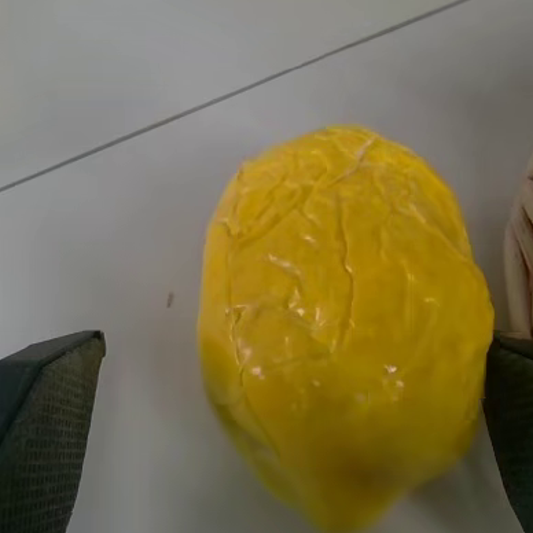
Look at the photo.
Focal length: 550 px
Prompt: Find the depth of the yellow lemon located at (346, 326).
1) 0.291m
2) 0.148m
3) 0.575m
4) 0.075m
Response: 4) 0.075m

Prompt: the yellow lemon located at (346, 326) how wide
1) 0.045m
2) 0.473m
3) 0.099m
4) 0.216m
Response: 1) 0.045m

